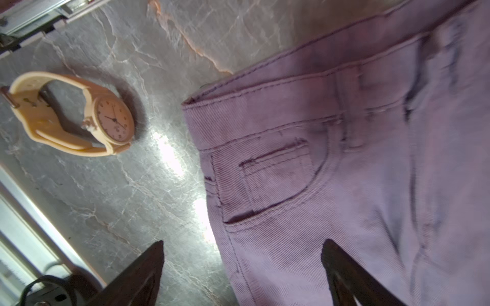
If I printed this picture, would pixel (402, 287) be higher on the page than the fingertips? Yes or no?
no
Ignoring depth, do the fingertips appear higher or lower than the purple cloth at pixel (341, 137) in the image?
lower
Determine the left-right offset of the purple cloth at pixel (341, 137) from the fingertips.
7.4 centimetres right
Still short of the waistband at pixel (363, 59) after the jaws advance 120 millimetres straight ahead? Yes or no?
no
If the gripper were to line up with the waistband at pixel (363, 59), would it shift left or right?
right
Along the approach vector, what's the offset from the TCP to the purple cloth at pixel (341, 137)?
~5.6 centimetres
